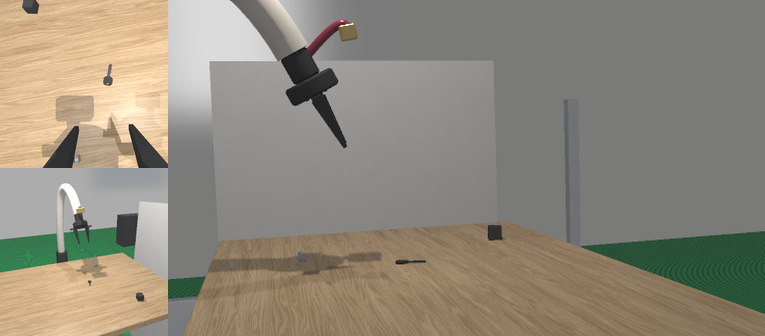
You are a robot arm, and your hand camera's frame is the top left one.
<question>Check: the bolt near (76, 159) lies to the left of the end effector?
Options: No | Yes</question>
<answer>Yes</answer>
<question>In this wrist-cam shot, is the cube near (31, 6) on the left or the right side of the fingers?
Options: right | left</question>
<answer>left</answer>
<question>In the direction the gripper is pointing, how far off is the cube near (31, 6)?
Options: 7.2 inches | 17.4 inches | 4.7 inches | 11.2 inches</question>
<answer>11.2 inches</answer>
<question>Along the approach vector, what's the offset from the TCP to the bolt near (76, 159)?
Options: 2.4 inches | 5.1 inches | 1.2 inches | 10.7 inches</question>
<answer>5.1 inches</answer>
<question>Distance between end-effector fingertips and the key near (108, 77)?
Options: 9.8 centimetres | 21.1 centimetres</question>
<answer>21.1 centimetres</answer>
